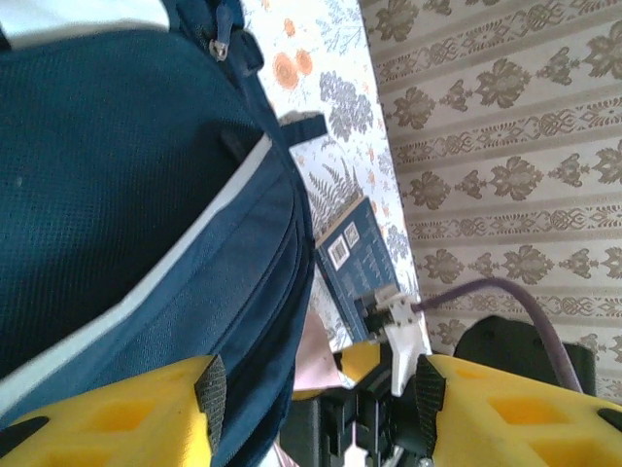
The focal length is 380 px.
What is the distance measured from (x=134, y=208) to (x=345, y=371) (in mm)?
287

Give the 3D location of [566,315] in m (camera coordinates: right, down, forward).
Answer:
(0.404, 0.131, 0.602)

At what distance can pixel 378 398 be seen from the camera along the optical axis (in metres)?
0.27

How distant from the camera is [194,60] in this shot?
0.25 metres

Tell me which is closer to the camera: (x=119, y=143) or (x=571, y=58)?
(x=119, y=143)

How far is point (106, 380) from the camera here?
156mm

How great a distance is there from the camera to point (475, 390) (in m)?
0.07

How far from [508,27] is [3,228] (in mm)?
614

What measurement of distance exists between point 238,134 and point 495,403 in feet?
0.76

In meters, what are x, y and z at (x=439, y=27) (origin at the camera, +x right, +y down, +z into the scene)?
(0.190, -0.313, 0.570)

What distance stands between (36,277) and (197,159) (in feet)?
0.36

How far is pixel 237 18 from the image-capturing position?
29.5 cm

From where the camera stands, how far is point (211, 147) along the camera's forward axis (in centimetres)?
24.3

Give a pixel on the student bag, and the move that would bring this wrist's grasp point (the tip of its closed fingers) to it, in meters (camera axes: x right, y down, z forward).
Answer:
(117, 195), offset (-0.099, -0.054, 0.091)

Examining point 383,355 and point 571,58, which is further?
point 571,58

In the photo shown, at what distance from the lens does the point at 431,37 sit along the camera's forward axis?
22.90 inches

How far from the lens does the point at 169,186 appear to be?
8.24 inches

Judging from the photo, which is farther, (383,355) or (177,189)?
(383,355)
